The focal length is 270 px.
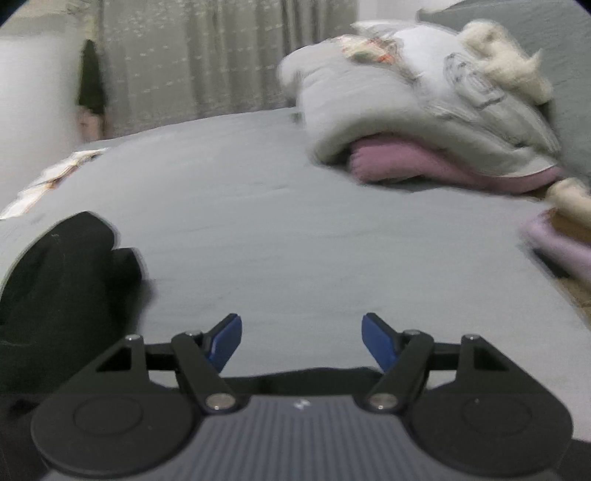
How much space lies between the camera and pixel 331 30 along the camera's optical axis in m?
1.685

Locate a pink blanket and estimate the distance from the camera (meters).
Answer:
(394, 160), 0.349 meters

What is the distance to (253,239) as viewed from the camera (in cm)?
32.4

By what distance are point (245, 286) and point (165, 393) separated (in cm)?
21.3

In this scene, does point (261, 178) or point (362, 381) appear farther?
point (261, 178)

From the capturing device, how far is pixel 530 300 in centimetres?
18.2

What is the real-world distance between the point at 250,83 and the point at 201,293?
7.269 feet

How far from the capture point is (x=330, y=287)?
24.8 centimetres

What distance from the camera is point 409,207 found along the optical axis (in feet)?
1.052

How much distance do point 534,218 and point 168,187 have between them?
2.109ft

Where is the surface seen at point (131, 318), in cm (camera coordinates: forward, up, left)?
(25.2, -6.7, 18.5)

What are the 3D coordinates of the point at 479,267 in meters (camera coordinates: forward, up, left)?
(0.227, -0.011, -0.173)

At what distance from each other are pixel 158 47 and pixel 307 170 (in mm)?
2325

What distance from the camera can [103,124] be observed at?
1.704m

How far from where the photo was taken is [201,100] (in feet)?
6.409

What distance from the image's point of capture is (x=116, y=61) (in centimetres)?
156.7

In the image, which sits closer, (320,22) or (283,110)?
(283,110)

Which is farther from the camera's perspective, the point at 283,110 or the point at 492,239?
the point at 283,110
